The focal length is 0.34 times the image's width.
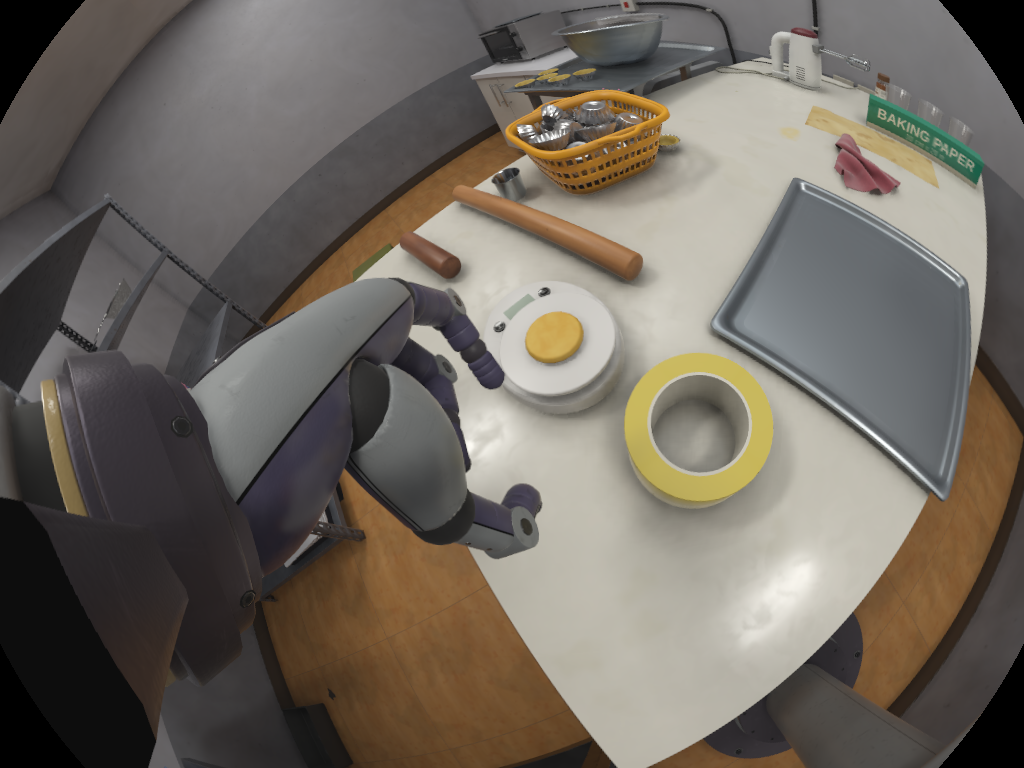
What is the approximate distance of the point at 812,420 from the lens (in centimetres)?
22.3

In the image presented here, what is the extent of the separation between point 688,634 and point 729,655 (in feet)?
0.14

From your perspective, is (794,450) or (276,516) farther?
(794,450)

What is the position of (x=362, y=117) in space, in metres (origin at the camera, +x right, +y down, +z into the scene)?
(-1.136, -2.026, 1.909)

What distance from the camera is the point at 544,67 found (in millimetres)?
1149

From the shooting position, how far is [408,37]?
157.4cm

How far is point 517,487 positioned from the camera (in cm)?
15.5

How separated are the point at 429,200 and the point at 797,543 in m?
2.70

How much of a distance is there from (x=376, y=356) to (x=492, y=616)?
1.11 m

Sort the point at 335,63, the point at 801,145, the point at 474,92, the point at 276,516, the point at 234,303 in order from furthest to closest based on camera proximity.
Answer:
the point at 474,92, the point at 335,63, the point at 234,303, the point at 801,145, the point at 276,516

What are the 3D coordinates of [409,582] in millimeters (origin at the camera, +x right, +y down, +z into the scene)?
(-367, 711, 1063)

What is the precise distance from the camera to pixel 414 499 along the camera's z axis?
0.292ft

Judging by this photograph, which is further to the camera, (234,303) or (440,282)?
(234,303)

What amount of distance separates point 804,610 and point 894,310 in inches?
13.05

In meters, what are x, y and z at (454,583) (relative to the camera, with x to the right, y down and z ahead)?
(-0.191, 0.663, 1.009)

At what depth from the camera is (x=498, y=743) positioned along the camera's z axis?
680 mm

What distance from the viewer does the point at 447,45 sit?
175.0 cm

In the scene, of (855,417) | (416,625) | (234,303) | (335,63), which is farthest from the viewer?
(335,63)

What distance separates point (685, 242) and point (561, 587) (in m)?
0.39

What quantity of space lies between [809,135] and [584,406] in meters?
0.70

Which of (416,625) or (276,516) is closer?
(276,516)

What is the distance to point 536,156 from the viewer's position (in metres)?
0.40

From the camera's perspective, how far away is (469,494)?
0.372 feet
